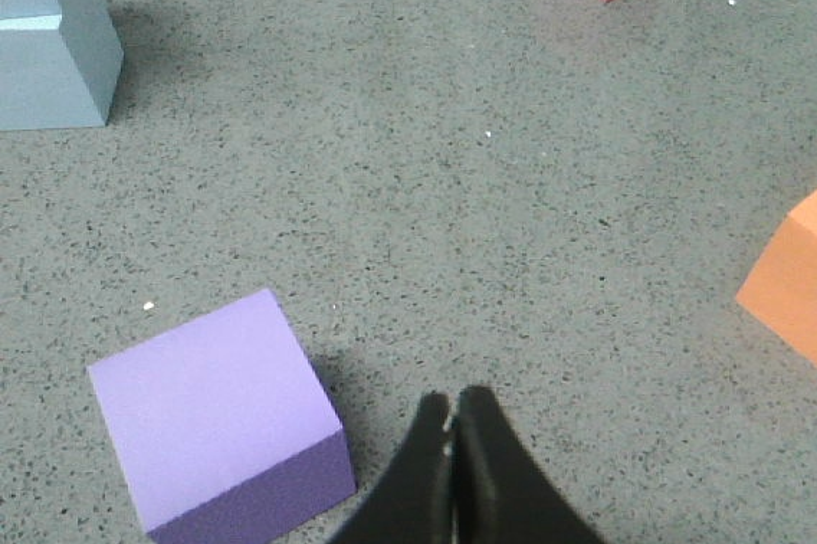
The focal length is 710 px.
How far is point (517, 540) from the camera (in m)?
0.07
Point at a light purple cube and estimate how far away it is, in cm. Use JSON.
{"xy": [217, 426], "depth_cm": 21.7}
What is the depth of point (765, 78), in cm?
41.8
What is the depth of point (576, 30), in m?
0.44
